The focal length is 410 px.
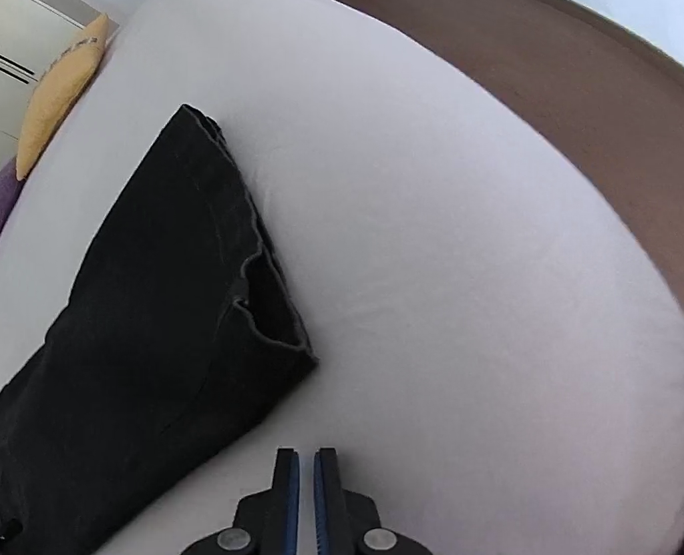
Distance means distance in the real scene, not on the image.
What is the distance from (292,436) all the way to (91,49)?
113.5 cm

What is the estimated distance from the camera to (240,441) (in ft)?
0.493

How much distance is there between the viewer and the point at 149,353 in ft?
0.621

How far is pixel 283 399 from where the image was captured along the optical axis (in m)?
0.147

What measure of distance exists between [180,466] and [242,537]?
112mm

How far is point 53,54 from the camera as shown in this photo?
5.193ft

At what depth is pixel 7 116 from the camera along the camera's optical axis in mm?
1615

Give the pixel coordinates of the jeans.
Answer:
[143, 345]

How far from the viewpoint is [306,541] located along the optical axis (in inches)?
4.46

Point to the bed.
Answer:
(438, 224)

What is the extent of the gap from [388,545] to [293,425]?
0.079 meters

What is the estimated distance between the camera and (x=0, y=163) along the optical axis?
175.1cm

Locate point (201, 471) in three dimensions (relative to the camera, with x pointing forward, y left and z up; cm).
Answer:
(15.5, 6.0, -8.3)

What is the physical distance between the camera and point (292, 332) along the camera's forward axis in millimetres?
139

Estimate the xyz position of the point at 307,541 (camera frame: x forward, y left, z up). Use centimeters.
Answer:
(11.3, 1.0, -8.5)
